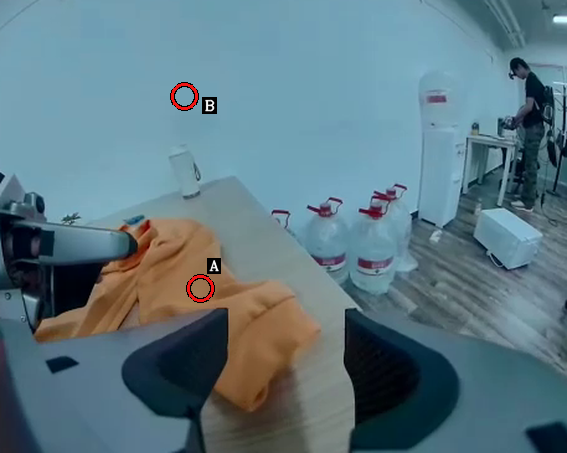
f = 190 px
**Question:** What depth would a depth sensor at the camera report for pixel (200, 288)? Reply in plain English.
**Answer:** The z-distance from the camera to pixel (200, 288) is 20.3 cm.

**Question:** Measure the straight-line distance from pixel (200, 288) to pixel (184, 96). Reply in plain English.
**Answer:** A straight line from pixel (200, 288) to pixel (184, 96) would be 88.9 cm long.

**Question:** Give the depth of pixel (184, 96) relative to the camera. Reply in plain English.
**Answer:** From the viewpoint of this photo, pixel (184, 96) is 68.1 cm away.

